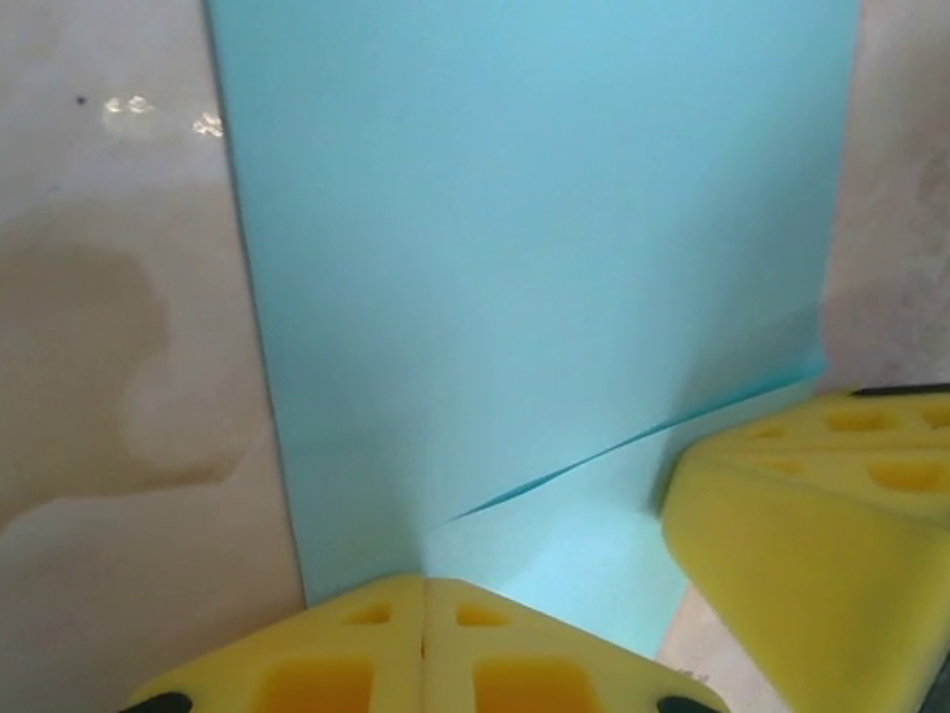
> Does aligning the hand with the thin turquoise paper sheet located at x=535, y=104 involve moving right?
Yes
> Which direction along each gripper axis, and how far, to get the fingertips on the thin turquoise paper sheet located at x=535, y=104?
0.5 inches to the right / 2.3 inches up / 0.6 inches forward
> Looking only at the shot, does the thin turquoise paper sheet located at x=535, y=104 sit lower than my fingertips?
No
